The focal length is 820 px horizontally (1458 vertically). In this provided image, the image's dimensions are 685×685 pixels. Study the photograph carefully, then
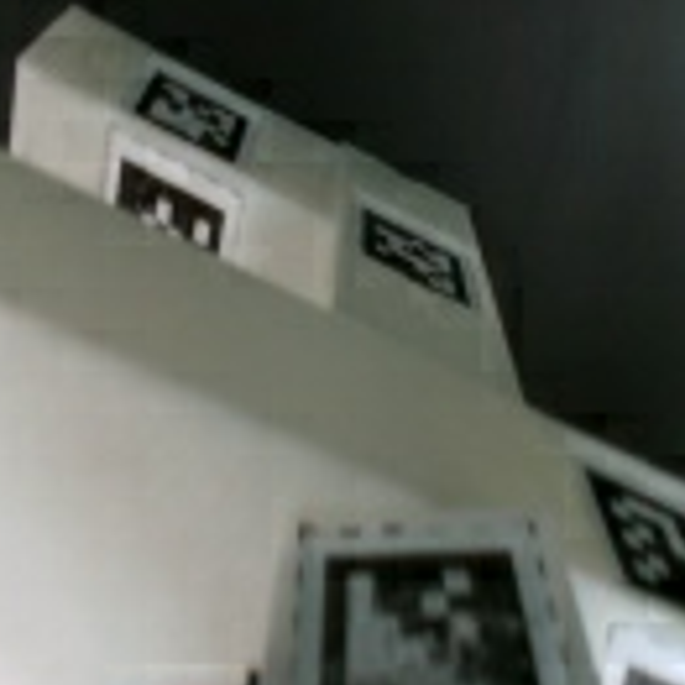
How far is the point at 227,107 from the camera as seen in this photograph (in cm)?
17.6

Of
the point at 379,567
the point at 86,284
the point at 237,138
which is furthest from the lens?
the point at 237,138

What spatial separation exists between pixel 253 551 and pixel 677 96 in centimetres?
13.0

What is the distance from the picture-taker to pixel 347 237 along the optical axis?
0.15 m

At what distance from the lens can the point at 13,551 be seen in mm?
93

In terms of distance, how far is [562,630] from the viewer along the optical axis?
0.07 meters

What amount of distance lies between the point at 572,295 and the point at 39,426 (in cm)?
13.2

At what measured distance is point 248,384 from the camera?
9.5cm

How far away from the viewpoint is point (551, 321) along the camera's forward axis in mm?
191

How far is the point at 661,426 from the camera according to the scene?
19.5 centimetres

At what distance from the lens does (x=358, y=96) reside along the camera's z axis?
0.18 metres

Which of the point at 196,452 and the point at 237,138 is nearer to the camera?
the point at 196,452

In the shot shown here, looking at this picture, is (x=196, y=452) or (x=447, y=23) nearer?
(x=196, y=452)

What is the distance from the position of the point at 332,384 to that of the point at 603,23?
0.10m

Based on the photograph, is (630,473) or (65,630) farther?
(630,473)

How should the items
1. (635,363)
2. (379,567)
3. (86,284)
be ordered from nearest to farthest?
(379,567)
(86,284)
(635,363)

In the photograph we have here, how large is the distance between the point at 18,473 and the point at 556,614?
0.189ft

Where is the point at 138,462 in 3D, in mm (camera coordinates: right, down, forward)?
(-22, 7, 91)

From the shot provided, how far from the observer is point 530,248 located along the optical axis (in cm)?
18.8

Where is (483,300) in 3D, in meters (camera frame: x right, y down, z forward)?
(0.026, -0.004, 0.149)

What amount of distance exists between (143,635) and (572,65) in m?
0.12

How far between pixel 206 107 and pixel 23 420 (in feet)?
0.29

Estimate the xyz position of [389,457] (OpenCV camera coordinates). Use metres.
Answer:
(0.005, 0.007, 0.095)
